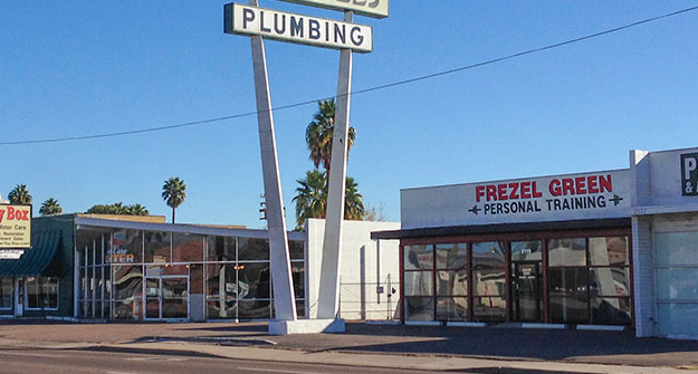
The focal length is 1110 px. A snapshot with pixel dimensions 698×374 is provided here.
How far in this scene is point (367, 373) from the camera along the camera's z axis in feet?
76.1

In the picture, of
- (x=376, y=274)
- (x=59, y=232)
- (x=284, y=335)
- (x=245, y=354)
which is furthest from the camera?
(x=59, y=232)

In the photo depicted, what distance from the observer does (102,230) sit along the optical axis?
182ft

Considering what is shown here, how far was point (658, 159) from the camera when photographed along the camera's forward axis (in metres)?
32.9

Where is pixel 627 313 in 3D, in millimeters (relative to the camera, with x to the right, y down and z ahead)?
(8444, 3817, 34160)

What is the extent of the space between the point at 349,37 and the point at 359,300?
13.8 meters

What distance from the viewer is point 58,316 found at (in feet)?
189

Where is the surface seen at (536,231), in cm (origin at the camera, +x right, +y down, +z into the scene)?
(605, 143, 3605)

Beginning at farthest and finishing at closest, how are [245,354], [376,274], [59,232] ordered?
1. [59,232]
2. [376,274]
3. [245,354]

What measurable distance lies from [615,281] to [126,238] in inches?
1078

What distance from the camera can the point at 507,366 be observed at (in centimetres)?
2424

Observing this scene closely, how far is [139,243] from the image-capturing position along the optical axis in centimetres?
5337

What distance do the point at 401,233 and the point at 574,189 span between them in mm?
6992

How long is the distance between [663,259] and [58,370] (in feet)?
58.7

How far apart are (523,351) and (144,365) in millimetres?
9307

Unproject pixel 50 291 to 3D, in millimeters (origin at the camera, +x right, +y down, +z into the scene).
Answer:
(-15819, 5557, 58638)

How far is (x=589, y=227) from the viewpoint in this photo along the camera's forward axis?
34572 millimetres

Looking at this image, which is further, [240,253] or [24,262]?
[24,262]

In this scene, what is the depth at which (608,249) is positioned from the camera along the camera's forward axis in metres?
34.5

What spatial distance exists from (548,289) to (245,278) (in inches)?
689

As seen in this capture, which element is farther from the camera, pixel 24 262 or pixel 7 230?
pixel 24 262

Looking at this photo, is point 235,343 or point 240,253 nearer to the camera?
point 235,343

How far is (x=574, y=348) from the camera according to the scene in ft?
92.2
